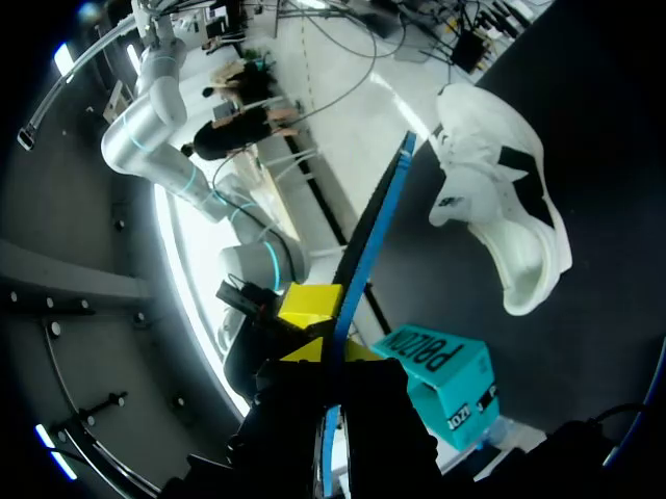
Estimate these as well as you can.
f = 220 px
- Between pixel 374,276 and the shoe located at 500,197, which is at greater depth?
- pixel 374,276
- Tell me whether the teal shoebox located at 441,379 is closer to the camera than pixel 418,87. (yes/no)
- yes
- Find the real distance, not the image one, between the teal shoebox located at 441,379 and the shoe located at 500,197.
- 37.0 cm
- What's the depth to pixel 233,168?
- 323.9 cm
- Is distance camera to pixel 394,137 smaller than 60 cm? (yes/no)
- no
